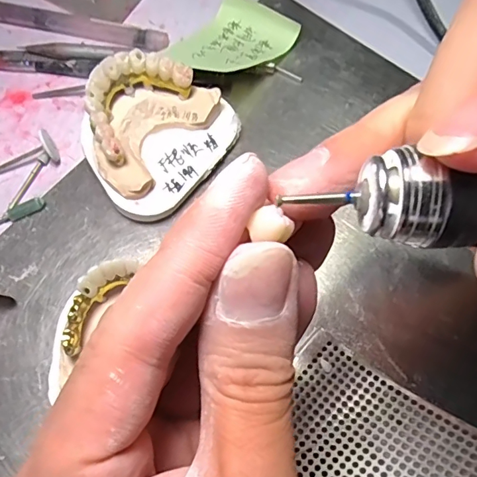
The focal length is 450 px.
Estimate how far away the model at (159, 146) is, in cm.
22.3
